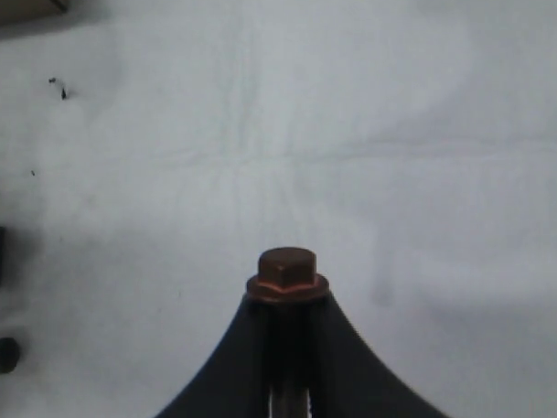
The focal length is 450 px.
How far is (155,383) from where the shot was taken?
233 mm

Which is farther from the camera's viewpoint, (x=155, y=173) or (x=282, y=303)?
(x=155, y=173)

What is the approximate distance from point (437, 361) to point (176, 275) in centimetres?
13.3

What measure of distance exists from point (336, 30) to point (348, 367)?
187 millimetres

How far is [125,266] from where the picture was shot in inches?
9.32

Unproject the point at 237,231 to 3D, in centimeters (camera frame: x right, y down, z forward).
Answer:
(-2.1, 1.2, 22.9)

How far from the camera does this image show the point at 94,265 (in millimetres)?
239

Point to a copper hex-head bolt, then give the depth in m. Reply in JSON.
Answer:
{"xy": [288, 272], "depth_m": 0.099}

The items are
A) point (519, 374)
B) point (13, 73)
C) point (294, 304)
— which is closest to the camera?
point (294, 304)

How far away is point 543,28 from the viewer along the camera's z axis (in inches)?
8.32

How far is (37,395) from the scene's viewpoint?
0.242 metres

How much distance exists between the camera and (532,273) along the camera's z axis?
0.209 m

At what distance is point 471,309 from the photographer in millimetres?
213

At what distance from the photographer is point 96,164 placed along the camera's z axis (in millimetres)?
241

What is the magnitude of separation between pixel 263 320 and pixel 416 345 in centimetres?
14.1

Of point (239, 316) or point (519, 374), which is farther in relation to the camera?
point (519, 374)

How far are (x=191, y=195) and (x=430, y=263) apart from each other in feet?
0.404

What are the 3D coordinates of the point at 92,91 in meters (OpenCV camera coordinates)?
(-0.100, -0.064, 0.242)
